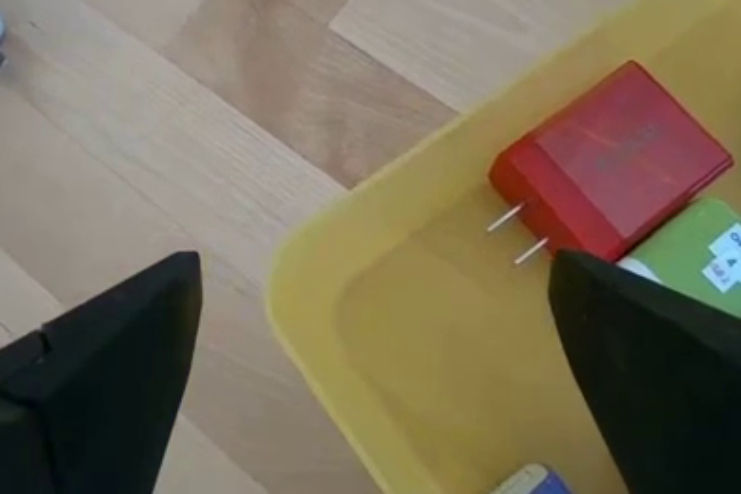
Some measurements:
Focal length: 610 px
If you stood in front of the camera looking at it, would the red charger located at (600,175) be on your right? no
Sorting the image centre and the red charger by x descending, which comes first, the object or the centre? the object
